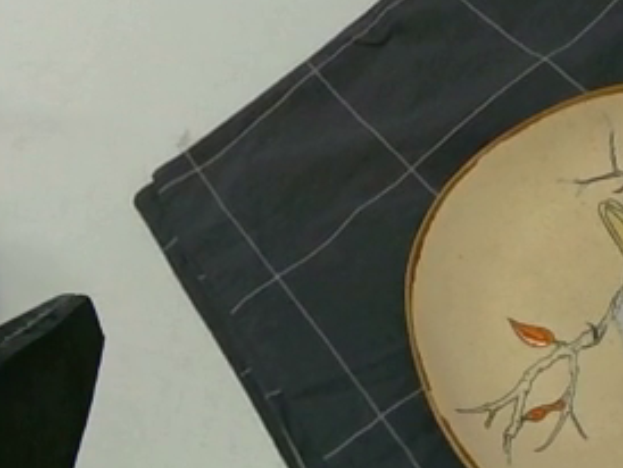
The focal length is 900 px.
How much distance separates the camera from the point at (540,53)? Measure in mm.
452
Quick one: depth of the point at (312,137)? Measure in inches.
19.4
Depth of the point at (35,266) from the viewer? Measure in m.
0.547
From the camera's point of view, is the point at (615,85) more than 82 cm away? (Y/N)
N
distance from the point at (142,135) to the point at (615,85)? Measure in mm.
282
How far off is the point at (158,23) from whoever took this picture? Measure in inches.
23.2
